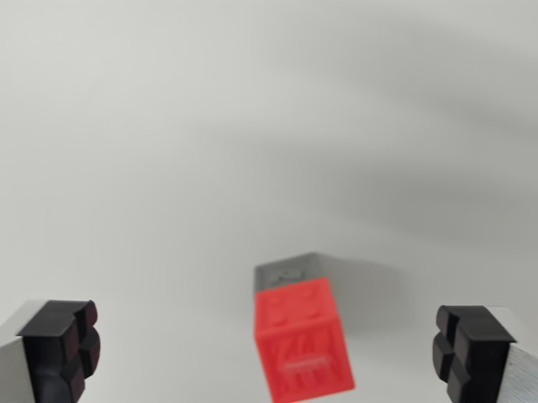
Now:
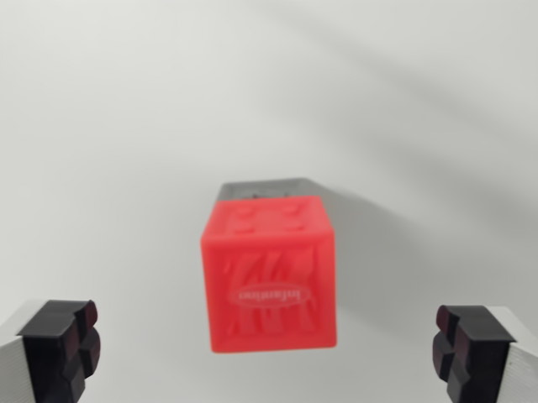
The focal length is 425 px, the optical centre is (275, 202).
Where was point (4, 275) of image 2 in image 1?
[105, 360]
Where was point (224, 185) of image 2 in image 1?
[255, 268]
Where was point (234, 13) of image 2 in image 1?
[242, 149]
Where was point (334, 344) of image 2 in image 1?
[353, 387]
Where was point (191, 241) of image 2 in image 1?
[238, 311]
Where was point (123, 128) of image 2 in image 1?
[175, 241]
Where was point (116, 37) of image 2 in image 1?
[161, 181]
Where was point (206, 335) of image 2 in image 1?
[261, 378]
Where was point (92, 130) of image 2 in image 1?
[154, 246]
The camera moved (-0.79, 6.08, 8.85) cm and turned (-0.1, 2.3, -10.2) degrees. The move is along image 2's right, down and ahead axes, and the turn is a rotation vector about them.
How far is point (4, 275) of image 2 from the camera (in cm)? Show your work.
Match in image 1: (105, 360)
Lens distortion: small
Corrected for the turn = (105, 360) rotated by (0.1, -2.3, 10.2) degrees = (59, 327)
Shift in x = 59 - 4 = 55 px
Pixels from centre = 59 - 275 = -216 px
Depth = (focal length * move right - pixels from centre * move ahead) / shift = (425 * (-0.79) - (-216) * 8.85) / 55 = (-335.75 - (-1911.6)) / 55 = 1575.85 / 55 = 28.7 cm
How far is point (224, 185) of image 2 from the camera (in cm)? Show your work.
Match in image 1: (255, 268)
Lens distortion: small
Corrected for the turn = (255, 268) rotated by (0.1, -2.3, 10.2) degrees = (227, 261)
Shift in y = 261 - 185 = 76 px
Pixels from centre = 261 - 202 = 59 px
Depth = (focal length * move down - pixels from centre * move ahead) / shift = (425 * 6.08 - 59 * 8.85) / 76 = (2584 - 522.15) / 76 = 2061.85 / 76 = 27.1 cm
